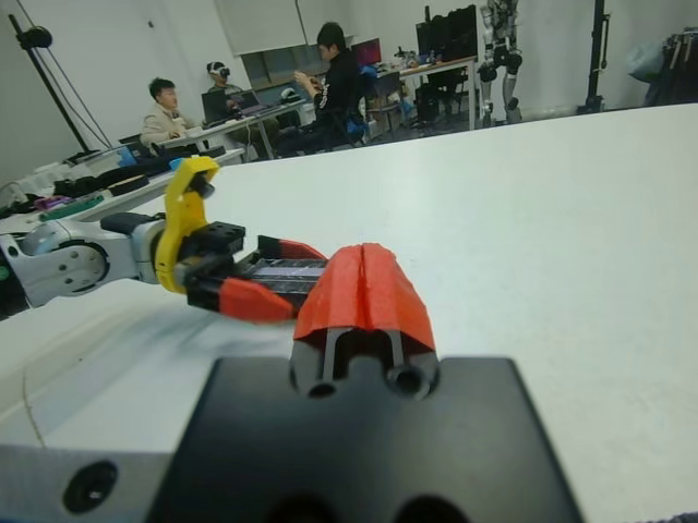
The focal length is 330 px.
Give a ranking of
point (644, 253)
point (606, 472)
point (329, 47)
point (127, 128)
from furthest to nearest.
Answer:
point (127, 128) > point (329, 47) > point (644, 253) > point (606, 472)

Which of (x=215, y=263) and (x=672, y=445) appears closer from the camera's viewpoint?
(x=672, y=445)

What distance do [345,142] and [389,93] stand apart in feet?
3.686

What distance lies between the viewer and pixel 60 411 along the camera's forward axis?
0.230m

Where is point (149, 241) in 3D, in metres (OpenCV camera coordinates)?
(-0.164, -0.032, 0.255)

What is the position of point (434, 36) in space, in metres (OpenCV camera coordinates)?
(0.607, -1.992, 2.621)

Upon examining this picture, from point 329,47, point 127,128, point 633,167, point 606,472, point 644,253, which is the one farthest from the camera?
point 127,128

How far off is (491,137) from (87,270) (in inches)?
21.79

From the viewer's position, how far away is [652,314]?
0.185 m

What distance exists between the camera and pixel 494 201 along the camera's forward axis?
1.143 feet

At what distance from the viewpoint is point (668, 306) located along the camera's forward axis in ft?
0.614

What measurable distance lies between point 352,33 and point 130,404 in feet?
14.123

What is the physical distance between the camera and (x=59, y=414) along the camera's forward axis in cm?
22.7

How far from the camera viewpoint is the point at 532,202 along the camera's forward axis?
12.84 inches

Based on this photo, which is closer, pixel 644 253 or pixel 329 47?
pixel 644 253

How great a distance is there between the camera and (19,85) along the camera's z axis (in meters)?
1.991

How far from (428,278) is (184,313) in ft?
0.741

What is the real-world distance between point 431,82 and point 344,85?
1.352 metres

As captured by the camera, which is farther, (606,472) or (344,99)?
(344,99)

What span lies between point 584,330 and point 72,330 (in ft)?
1.459

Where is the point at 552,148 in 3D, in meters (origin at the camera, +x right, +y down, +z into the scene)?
(0.254, -0.176, 0.427)

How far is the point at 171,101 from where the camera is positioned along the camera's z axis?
247.2 cm

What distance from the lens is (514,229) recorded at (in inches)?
11.53
